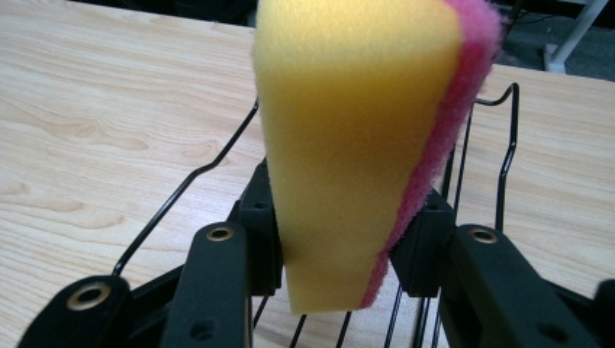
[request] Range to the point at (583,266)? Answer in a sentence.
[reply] Relative to the camera, the point at (583,266) sits at a depth of 0.174 m.
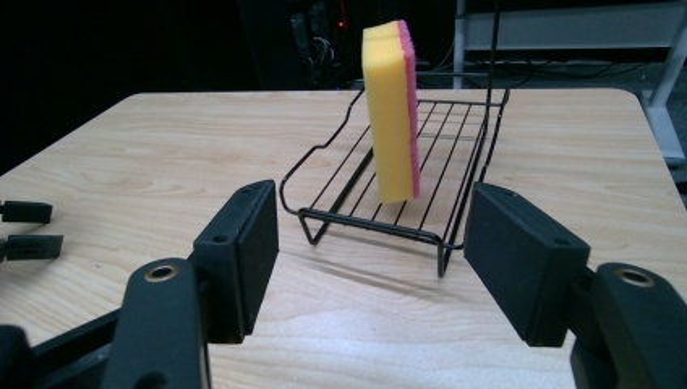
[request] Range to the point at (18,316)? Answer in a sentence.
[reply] Relative to the camera, the point at (18,316) sits at a depth of 0.299 m.
